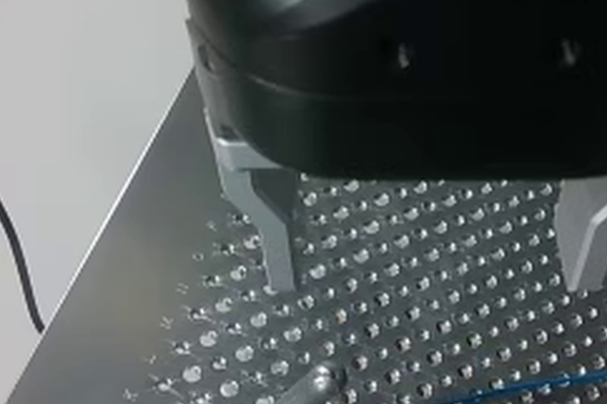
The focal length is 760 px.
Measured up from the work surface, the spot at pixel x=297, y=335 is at 0 millimeters.
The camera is 394 millimeters above the work surface.
